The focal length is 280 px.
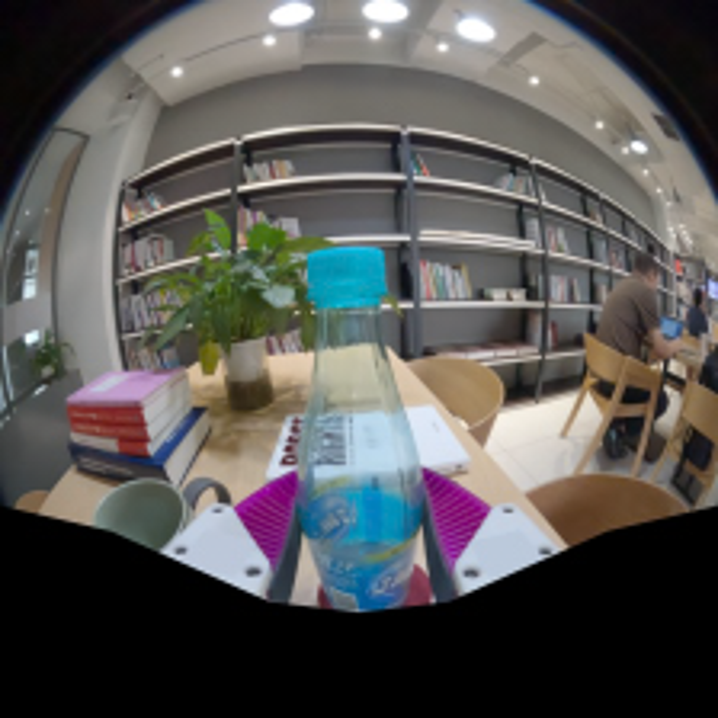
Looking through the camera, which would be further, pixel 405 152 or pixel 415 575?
pixel 405 152

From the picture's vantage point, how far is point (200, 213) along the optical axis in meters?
1.607

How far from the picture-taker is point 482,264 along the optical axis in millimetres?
1939

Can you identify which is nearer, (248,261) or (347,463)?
(347,463)

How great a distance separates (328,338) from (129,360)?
7.868 feet

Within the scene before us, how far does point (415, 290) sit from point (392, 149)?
1127 millimetres

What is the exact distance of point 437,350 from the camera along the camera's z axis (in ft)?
6.357

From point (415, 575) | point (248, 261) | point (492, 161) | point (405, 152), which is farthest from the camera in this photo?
point (492, 161)

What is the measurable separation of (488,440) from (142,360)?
2.545 metres

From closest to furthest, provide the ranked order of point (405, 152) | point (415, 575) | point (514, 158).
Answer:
point (415, 575) < point (405, 152) < point (514, 158)

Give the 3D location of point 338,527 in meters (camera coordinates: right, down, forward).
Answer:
(-0.009, 0.071, 0.103)

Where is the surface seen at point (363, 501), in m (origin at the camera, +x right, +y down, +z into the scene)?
(0.001, 0.056, 0.100)

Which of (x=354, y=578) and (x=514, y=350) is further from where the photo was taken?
(x=514, y=350)

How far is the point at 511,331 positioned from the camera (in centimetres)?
214.8

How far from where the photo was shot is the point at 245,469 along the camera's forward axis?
0.321 m

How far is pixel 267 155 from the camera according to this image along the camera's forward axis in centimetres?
156.0

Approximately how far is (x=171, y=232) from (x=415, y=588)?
7.783 feet

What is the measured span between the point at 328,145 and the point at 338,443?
2178 mm

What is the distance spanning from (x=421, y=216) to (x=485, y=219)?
0.548m

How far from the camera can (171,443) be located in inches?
11.22

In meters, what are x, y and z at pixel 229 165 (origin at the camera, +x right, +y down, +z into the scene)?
(-0.971, -1.430, 1.523)

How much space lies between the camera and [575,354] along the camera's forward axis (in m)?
1.846

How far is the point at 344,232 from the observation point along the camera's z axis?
1786 millimetres
